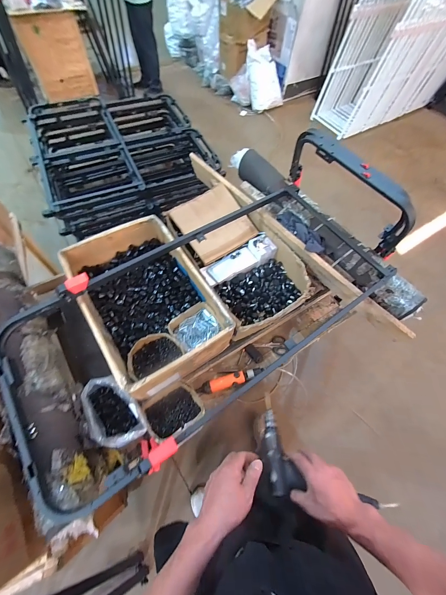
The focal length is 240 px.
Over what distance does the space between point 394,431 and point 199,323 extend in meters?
1.38

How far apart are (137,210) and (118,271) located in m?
0.93

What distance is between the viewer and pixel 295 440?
1340mm

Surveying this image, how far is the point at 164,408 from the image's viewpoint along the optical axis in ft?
2.44

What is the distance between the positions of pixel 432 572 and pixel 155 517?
1.20 meters

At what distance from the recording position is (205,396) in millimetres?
778

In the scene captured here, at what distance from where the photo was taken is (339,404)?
5.014ft

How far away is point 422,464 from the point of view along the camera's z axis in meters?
1.30

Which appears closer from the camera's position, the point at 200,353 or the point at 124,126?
the point at 200,353

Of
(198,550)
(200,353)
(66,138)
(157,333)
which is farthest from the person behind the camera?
(66,138)

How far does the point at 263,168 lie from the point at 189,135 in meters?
1.00

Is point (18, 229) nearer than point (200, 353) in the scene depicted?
No

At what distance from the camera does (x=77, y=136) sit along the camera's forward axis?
1.85 metres

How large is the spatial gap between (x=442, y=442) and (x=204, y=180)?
1.82 metres

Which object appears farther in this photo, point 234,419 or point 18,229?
point 234,419

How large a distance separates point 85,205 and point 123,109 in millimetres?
1086

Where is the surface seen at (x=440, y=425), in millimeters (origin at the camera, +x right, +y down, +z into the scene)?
(1178, 694, 1309)

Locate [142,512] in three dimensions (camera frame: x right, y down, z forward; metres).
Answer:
(-0.379, 1.010, 1.128)

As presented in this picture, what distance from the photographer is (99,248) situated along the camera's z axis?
0.85m

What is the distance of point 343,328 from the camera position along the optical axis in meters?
1.61

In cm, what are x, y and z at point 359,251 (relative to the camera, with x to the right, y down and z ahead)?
(44.5, -14.8, 79.5)

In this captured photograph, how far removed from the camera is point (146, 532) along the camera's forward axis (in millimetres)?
1109

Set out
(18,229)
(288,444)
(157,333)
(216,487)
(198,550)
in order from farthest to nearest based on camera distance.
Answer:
(288,444), (18,229), (157,333), (216,487), (198,550)
